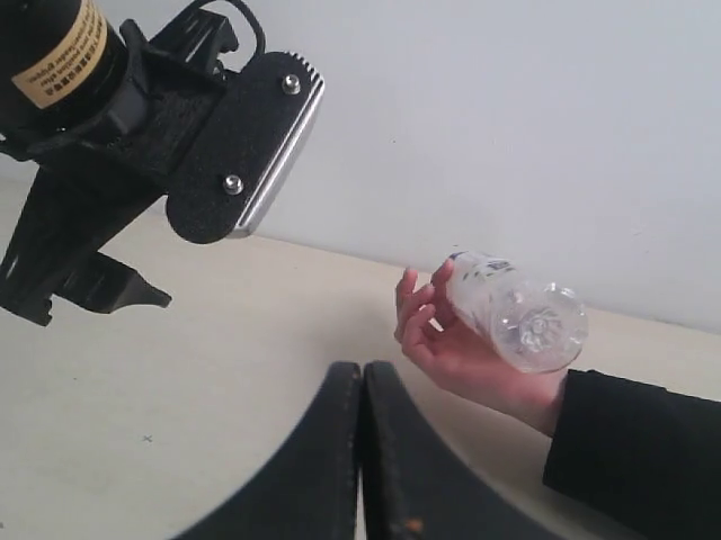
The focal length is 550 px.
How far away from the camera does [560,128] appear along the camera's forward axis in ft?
2.04

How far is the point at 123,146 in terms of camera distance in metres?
0.20

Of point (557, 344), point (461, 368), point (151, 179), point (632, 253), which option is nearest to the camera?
point (151, 179)

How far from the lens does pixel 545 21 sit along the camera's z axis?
0.58 meters

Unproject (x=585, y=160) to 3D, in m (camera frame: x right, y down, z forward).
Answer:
(0.255, -0.100, 0.629)

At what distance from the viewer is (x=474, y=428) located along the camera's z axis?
0.48m

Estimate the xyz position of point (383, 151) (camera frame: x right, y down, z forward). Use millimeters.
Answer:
(32, -124, 705)

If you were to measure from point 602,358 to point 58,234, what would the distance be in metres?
0.54

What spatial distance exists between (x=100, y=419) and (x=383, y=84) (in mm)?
462

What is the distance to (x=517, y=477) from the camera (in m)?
0.44

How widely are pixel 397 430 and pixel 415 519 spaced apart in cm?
2.4

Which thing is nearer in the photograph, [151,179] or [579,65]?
[151,179]

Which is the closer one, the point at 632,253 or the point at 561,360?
the point at 561,360

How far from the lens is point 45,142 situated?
18.6 cm

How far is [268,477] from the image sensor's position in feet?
0.24

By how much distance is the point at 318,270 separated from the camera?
731 millimetres

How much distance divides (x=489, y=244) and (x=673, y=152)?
0.23m

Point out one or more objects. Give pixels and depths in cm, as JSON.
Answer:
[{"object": "pale wall", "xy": [507, 113], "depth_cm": 63.3}]
